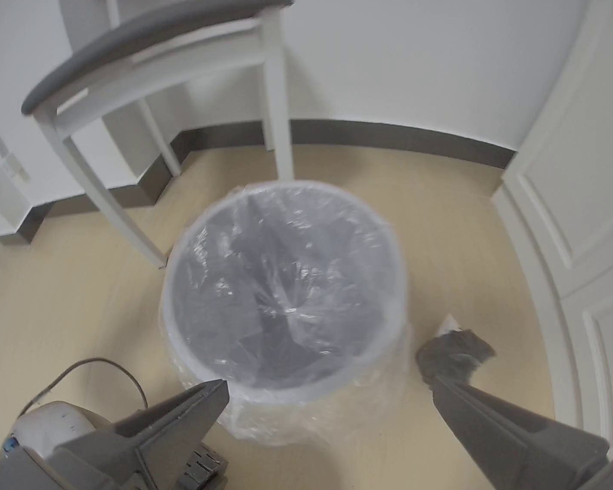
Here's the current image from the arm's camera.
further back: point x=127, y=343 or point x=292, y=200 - point x=127, y=343
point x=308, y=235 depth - 26.4 cm
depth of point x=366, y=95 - 60.5 cm
